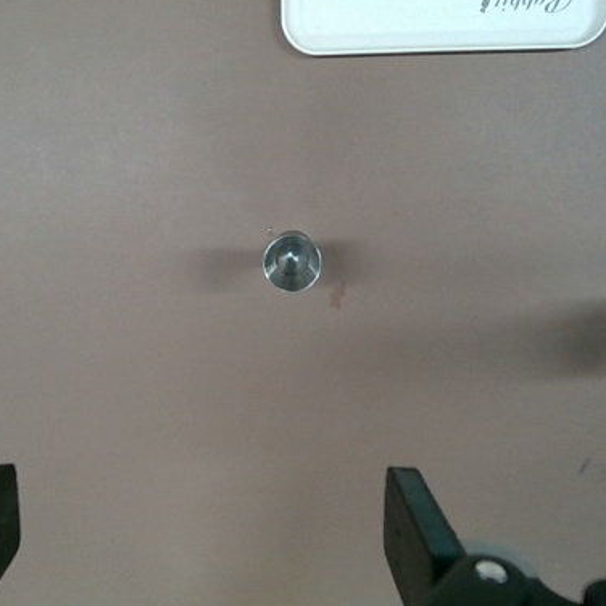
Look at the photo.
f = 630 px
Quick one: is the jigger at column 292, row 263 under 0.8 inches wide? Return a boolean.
false
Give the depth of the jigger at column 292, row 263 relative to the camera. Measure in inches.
approx. 20.3 inches
